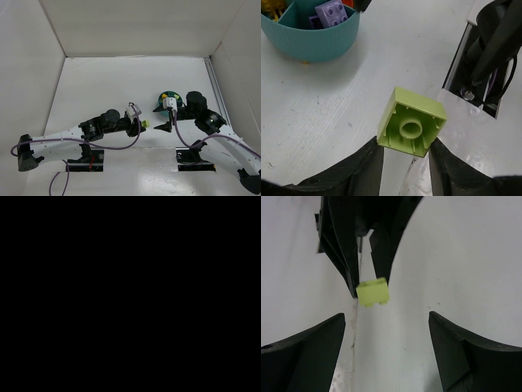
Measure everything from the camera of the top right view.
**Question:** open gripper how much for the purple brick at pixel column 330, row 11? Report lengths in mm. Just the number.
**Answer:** 38

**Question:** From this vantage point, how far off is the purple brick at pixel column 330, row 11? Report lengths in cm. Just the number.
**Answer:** 28.3

